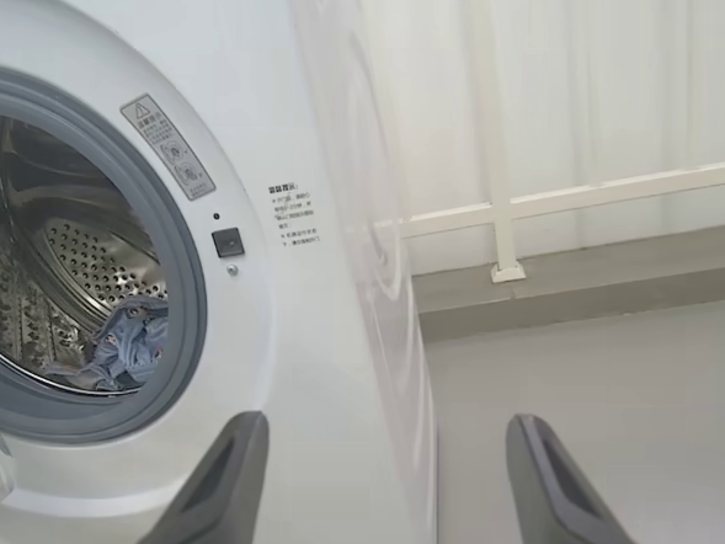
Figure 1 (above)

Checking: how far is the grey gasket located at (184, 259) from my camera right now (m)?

The camera is 0.505 m from the grey gasket located at (184, 259).

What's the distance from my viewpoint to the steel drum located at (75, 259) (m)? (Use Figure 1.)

The depth is 0.915 m.

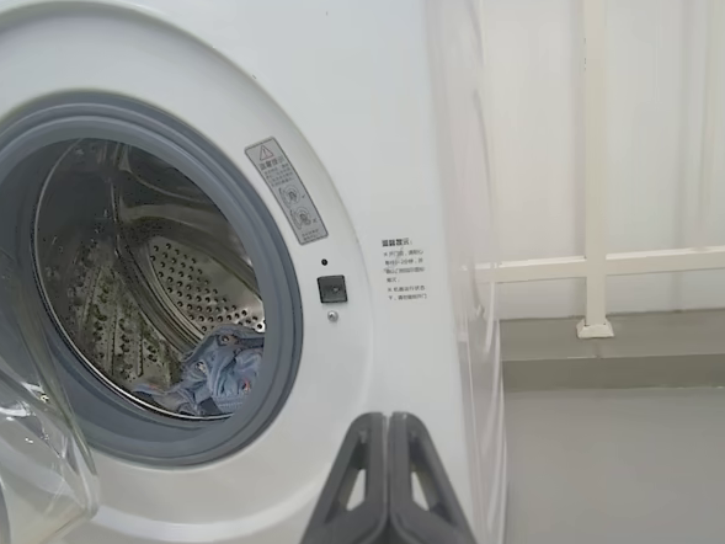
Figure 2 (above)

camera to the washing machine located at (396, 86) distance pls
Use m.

Roughly 0.419 m from the viewpoint.

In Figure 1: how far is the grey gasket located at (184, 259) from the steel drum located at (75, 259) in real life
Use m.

Approximately 0.497 m.

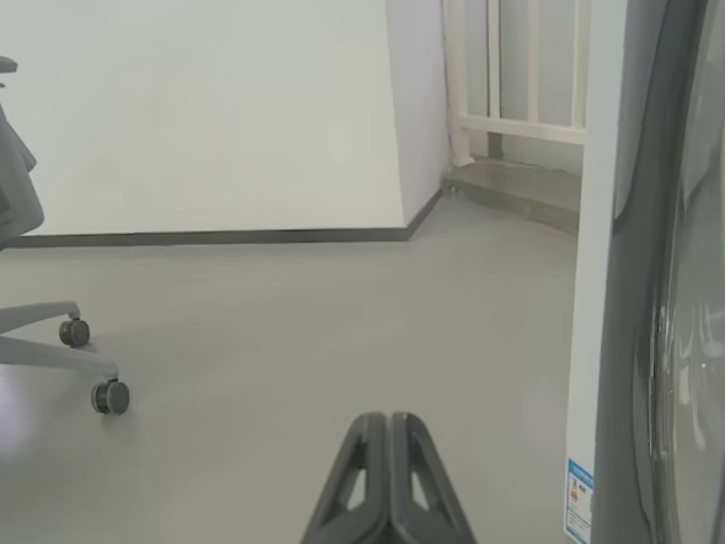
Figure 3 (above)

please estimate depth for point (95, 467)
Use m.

About 1.006 m from the camera.

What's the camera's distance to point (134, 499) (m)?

Point (134, 499) sits about 0.916 m away.

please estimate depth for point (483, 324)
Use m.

Its depth is about 1.379 m.

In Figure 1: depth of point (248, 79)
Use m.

Maybe 0.440 m.

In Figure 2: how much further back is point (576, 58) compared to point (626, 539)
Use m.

Something like 0.545 m.

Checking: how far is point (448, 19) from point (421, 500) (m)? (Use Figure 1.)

It's about 1.077 m.

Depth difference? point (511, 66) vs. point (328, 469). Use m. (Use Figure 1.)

Estimated 0.869 m.

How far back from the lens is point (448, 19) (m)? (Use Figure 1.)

The depth is 1.382 m.

